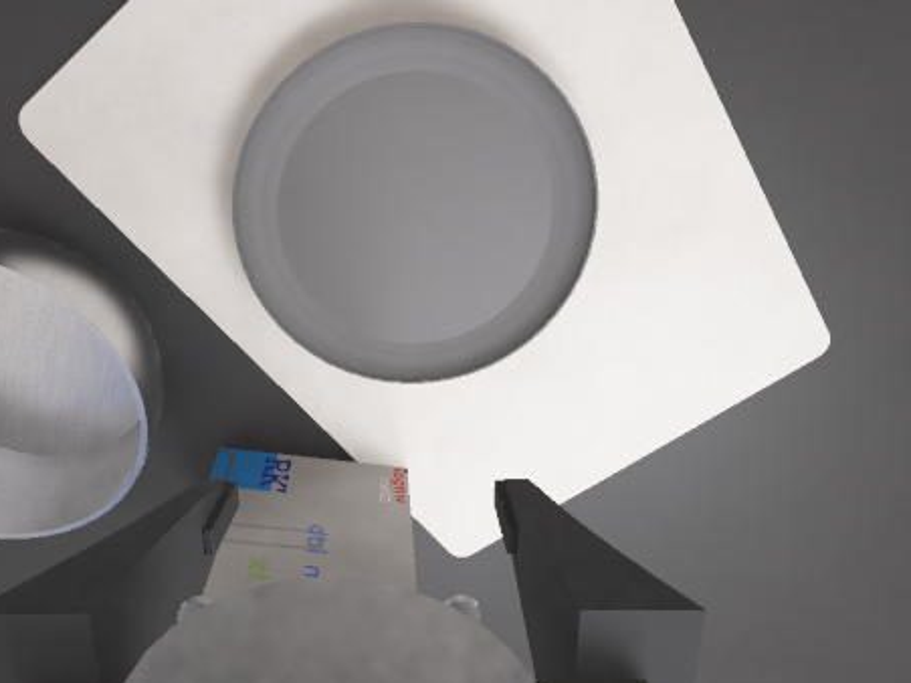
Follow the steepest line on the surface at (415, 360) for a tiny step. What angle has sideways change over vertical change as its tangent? Approximately 66 degrees
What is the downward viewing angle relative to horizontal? Approximately 62 degrees
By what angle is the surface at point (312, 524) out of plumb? Approximately 0 degrees
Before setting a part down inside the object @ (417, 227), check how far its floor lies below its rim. Approximately 1.0 centimeters
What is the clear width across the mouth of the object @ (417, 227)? Approximately 15.4 centimeters
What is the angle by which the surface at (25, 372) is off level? Approximately 0 degrees
